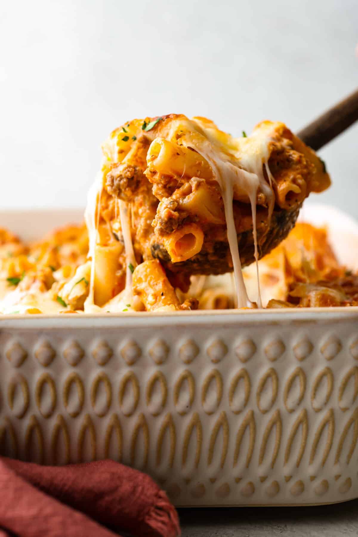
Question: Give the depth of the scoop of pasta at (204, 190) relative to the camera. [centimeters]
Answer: 35.1 centimetres

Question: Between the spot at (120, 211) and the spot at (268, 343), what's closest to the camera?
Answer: the spot at (268, 343)

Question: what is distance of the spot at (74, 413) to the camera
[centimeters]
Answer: 33.3 centimetres

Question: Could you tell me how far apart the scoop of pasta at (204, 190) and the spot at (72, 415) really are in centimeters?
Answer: 9.6 centimetres

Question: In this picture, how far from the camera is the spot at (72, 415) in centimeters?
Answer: 33.3 centimetres

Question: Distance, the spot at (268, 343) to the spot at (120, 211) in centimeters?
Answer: 9.6 centimetres

